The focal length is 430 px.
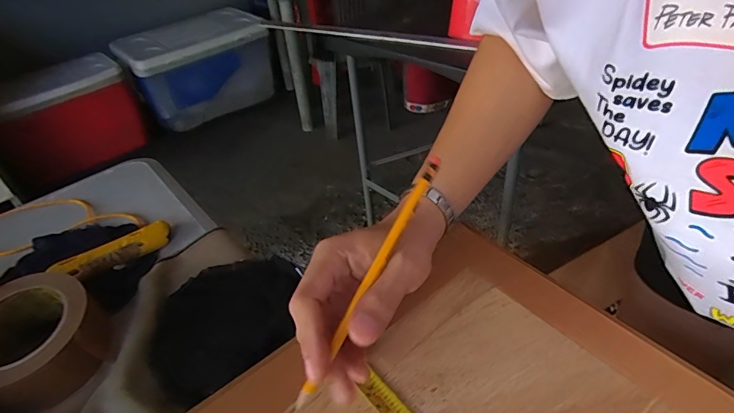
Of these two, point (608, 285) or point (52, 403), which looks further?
point (608, 285)

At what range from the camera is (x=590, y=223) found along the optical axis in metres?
1.42

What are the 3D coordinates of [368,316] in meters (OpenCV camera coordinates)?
(0.001, 0.063, 0.245)

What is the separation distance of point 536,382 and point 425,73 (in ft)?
4.25

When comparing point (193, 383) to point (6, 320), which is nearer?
point (193, 383)

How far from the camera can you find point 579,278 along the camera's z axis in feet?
3.55

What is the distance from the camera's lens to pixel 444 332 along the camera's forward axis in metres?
0.32

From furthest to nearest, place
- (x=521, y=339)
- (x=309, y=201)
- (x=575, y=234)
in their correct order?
(x=309, y=201)
(x=575, y=234)
(x=521, y=339)

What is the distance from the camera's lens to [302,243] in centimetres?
155.2

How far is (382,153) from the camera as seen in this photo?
206.1cm

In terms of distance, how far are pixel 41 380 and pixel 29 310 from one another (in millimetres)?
91

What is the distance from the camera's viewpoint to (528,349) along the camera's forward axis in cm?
30.9

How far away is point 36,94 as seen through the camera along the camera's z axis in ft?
5.79

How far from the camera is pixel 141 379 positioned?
1.134 ft

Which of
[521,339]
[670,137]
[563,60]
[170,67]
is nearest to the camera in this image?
[670,137]

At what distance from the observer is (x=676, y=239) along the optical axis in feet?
0.86

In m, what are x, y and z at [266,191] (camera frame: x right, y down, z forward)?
(-0.463, -0.066, 1.957)

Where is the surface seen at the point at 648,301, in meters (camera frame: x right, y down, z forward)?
(0.353, 0.119, 0.545)

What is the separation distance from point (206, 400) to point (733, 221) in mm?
335

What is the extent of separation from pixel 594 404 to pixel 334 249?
7.67 inches

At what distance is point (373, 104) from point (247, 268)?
1.70m

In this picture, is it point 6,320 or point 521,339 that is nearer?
point 521,339

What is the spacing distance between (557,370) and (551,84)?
21.0 centimetres
